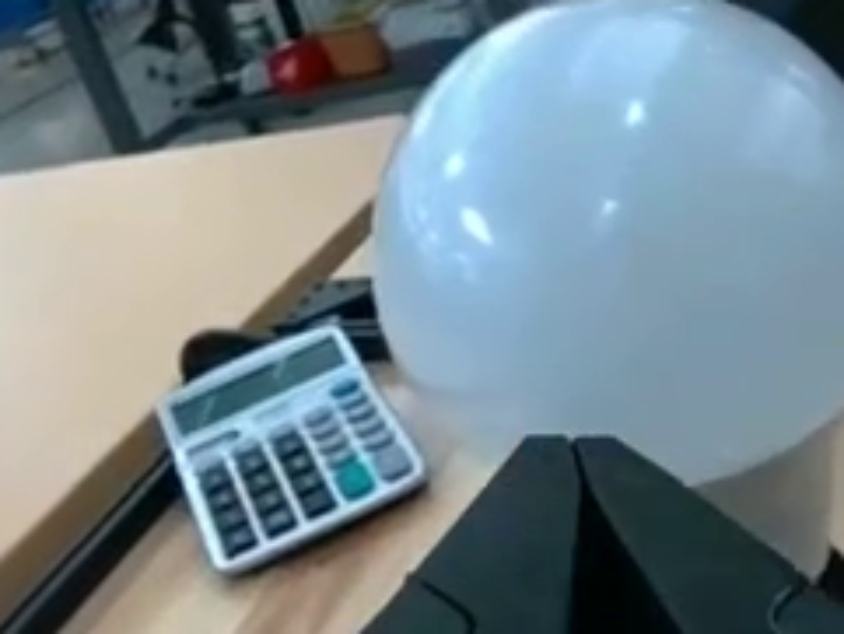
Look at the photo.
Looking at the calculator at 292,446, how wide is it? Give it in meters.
0.121m.

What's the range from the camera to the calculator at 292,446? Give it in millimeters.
628mm.

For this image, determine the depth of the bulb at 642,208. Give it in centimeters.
12.2cm.

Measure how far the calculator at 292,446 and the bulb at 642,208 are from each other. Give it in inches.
20.8in.

